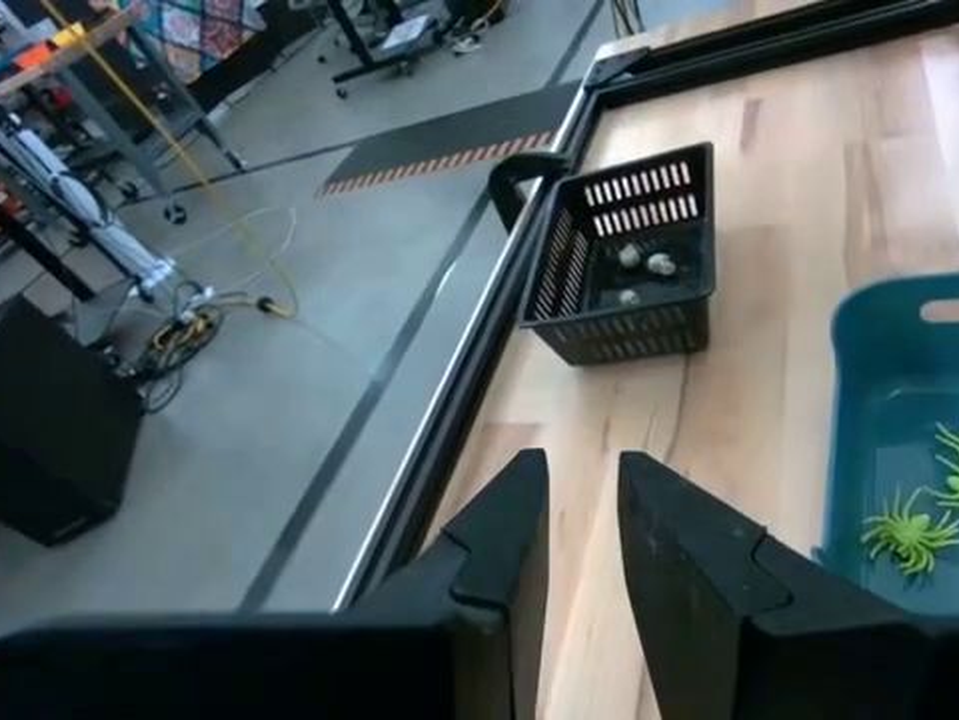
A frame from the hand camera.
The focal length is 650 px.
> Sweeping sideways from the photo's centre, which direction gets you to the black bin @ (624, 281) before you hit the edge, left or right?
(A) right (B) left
A
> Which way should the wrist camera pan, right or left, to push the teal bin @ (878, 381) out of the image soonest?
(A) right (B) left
B
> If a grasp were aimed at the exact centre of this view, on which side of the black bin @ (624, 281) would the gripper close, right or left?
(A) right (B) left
B
